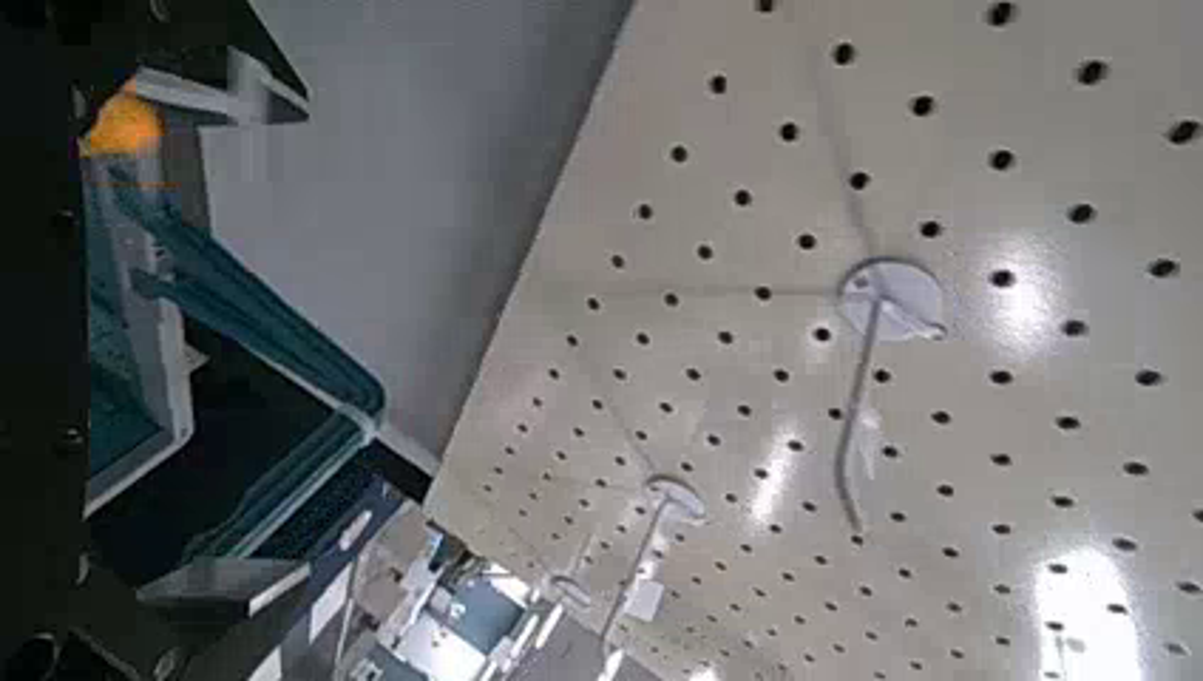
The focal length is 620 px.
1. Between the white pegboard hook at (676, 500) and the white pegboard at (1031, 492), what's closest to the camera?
the white pegboard
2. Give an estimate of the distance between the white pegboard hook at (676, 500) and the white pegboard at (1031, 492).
0.167m
